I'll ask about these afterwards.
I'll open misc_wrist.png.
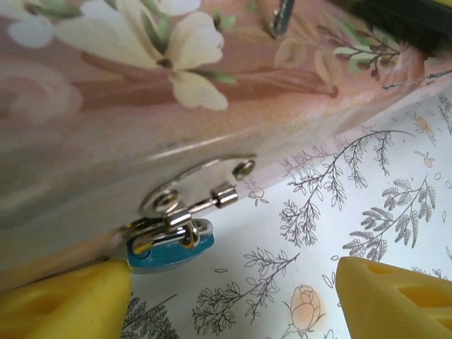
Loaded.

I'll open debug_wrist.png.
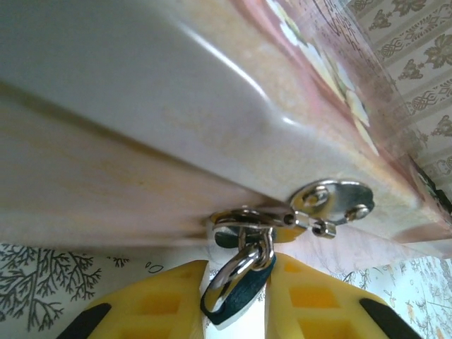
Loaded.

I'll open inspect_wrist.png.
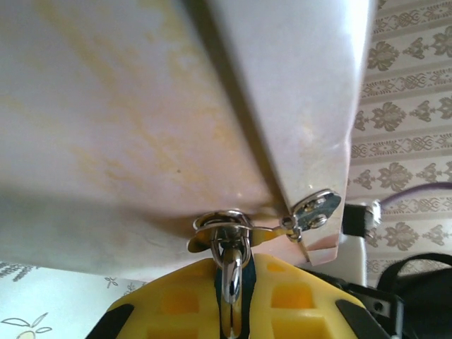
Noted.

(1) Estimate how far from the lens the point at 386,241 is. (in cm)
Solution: 65.0 cm
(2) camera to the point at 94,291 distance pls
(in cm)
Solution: 14.4 cm
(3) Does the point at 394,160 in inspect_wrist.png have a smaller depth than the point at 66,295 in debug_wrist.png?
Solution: no
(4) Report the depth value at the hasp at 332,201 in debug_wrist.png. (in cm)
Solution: 6.2 cm
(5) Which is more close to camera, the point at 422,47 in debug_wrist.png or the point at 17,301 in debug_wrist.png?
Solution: the point at 17,301 in debug_wrist.png
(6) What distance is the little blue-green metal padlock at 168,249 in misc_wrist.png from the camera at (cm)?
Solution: 8.9 cm
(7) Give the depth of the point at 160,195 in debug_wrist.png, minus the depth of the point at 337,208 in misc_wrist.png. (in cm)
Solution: -9.0 cm
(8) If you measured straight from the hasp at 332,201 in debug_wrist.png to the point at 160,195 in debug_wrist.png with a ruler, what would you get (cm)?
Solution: 4.1 cm
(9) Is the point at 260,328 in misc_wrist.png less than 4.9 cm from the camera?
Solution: no
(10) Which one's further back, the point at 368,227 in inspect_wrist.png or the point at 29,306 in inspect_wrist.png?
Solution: the point at 368,227 in inspect_wrist.png
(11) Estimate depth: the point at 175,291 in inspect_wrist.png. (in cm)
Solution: 7.0 cm
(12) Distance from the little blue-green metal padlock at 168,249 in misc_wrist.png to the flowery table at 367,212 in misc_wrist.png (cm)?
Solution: 12.9 cm
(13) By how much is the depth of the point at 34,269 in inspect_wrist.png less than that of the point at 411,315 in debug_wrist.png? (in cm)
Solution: 13.8 cm
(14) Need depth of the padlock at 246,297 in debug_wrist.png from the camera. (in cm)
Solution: 7.8 cm
